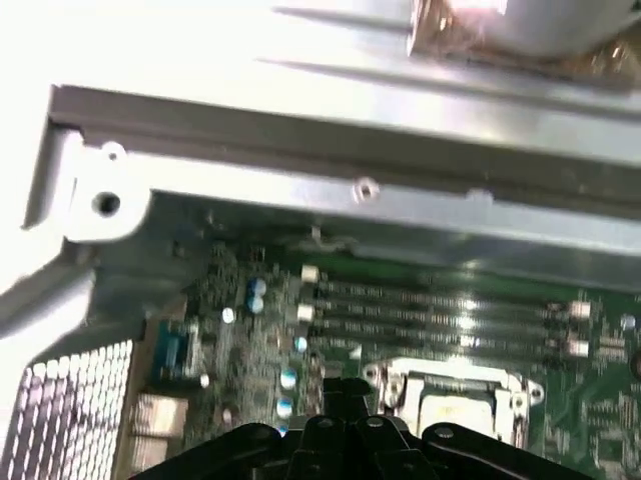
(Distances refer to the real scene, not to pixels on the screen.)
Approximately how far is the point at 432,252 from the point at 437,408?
8.4cm

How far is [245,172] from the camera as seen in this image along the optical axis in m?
0.078

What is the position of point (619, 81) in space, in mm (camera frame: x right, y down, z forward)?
(203, -110, 265)

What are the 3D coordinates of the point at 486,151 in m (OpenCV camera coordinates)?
(0.034, -0.019, 0.080)

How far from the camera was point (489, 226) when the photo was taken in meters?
0.079

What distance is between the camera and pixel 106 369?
0.159 m

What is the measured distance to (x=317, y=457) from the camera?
9.4 centimetres

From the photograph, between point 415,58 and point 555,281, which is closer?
point 555,281

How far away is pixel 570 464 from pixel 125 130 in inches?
10.59

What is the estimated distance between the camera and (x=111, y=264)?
0.099m

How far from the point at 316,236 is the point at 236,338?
0.254 feet

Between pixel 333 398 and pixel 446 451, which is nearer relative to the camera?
pixel 446 451

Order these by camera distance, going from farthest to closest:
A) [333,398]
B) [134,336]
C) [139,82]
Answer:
[139,82] > [134,336] > [333,398]

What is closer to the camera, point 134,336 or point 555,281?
point 134,336

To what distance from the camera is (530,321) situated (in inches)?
8.83

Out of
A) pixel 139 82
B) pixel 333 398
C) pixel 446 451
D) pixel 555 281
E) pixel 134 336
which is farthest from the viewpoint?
pixel 139 82

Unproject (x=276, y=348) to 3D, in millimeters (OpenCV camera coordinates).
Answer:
(-23, 58, 220)

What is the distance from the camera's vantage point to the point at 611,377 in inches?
8.84

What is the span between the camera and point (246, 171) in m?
0.078

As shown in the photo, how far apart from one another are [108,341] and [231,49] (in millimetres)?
202

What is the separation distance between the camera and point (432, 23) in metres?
0.262

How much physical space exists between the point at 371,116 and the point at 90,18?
196 millimetres

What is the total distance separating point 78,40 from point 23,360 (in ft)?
0.824
